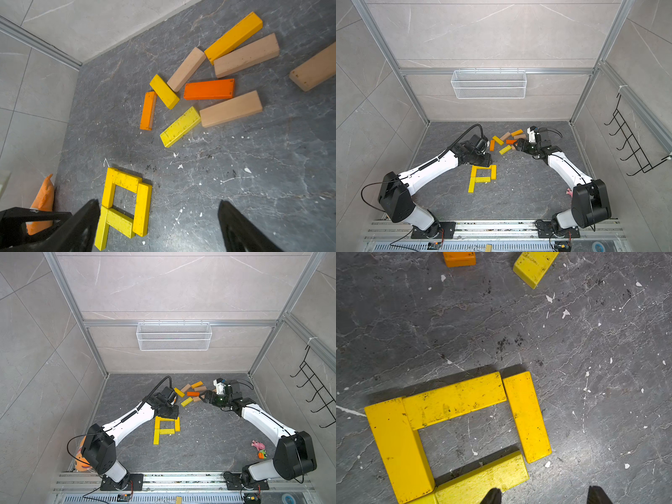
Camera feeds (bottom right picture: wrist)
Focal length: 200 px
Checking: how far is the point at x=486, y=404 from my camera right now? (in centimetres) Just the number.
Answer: 21.0
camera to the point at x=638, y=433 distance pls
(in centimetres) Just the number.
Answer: 23.9
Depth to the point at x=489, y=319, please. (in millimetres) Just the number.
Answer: 225
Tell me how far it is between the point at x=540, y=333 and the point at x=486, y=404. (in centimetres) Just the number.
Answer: 9.5
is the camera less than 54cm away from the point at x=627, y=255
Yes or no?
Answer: yes
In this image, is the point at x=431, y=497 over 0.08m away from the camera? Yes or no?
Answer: yes
